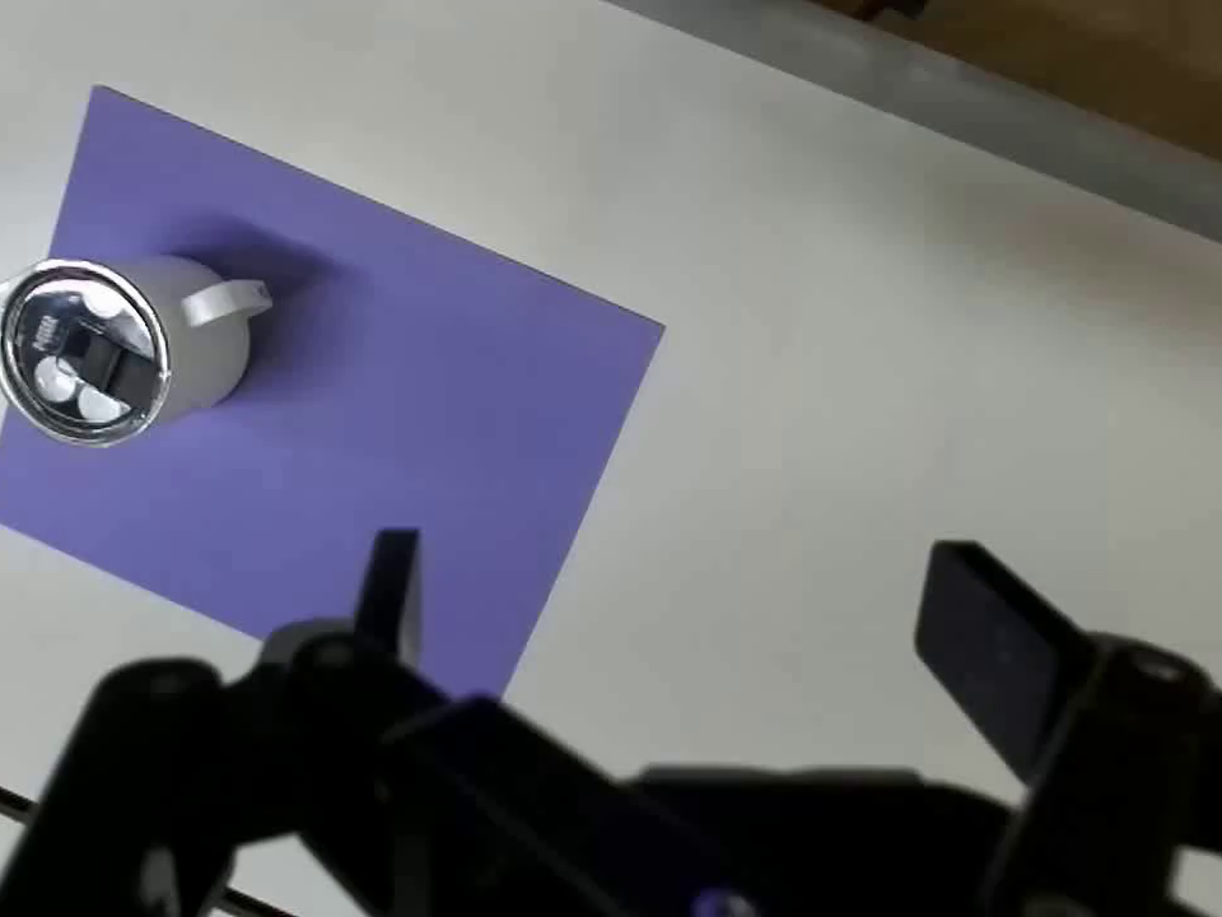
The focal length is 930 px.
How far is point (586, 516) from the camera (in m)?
0.511
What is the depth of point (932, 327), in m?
0.467
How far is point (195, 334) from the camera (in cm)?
43.6
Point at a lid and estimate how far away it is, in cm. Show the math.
Location: (80, 339)
Edge pixels: (83, 263), (83, 442)
Span in the image = 442 − 263 = 179 px
Real span ≈ 8.2 cm
Distance from the camera = focal length × real span ÷ span in the image = 930 × 8.2 ÷ 179 = 42.6 cm
